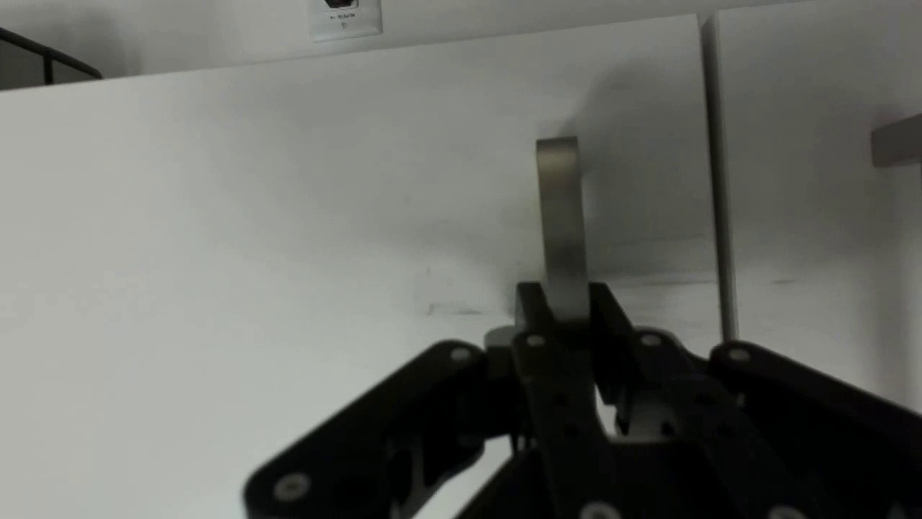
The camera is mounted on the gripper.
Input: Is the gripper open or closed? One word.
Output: Closed
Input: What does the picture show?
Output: A black robotic gripper is at a metal handle on a white cabinet front, with part of another handle at the right.
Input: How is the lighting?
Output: The lighting is dim and uneven, with the left side brighter than the right.
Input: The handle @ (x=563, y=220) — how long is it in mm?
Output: 51
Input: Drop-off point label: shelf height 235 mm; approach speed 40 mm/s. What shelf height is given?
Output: 235 mm
